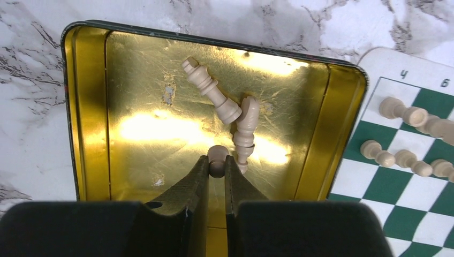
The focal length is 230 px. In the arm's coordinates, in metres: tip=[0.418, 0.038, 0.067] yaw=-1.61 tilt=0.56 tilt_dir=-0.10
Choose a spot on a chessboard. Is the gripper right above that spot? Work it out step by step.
Chessboard: pixel (409, 199)
Where the gripper would land: (217, 136)
Error right in the picture ≈ 0.189 m
Error up in the picture ≈ -0.069 m
Picture right, in the arm's axes = (cos(yaw), sin(yaw)) = (cos(-1.61), sin(-1.61)) = (-0.039, -0.999)
Picture up, in the arm's axes = (-sin(yaw), cos(yaw)) = (0.999, -0.039)
Move = error right × picture right + error up × picture up = 0.189 × (-0.039, -0.999) + (-0.069) × (0.999, -0.039) = (-0.076, -0.186) m
Goal = tip + move = (0.418, 0.038) + (-0.076, -0.186) = (0.342, -0.148) m
Distance to move = √((-0.076)² + (-0.186)²) = 0.201 m
Lined up (within 0.02 m)? 0.201 ≥ 0.02, so no
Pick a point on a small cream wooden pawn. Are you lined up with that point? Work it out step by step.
Small cream wooden pawn: pixel (371, 150)
Where the gripper would land: (217, 136)
Error right in the picture ≈ 0.131 m
Error up in the picture ≈ -0.011 m
Picture right, in the arm's axes = (cos(yaw), sin(yaw)) = (cos(-1.61), sin(-1.61)) = (-0.039, -0.999)
Picture up, in the arm's axes = (-sin(yaw), cos(yaw)) = (0.999, -0.039)
Move = error right × picture right + error up × picture up = 0.131 × (-0.039, -0.999) + (-0.011) × (0.999, -0.039) = (-0.016, -0.130) m
Goal = tip + move = (0.418, 0.038) + (-0.016, -0.130) = (0.402, -0.092) m
Distance to move = √((-0.016)² + (-0.130)²) = 0.131 m
Lined up (within 0.02 m)? 0.131 ≥ 0.02, so no
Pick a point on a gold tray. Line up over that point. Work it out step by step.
Gold tray: pixel (145, 125)
Where the gripper would land: (217, 136)
Error right in the picture ≈ -0.058 m
Error up in the picture ≈ 0.010 m
Picture right, in the arm's axes = (cos(yaw), sin(yaw)) = (cos(-1.61), sin(-1.61)) = (-0.039, -0.999)
Picture up, in the arm's axes = (-sin(yaw), cos(yaw)) = (0.999, -0.039)
Move = error right × picture right + error up × picture up = -0.058 × (-0.039, -0.999) + 0.010 × (0.999, -0.039) = (0.012, 0.058) m
Goal = tip + move = (0.418, 0.038) + (0.012, 0.058) = (0.430, 0.096) m
Distance to move = √(0.012² + 0.058²) = 0.059 m
Lined up before the move (within 0.02 m)? 0.059 ≥ 0.02, so no
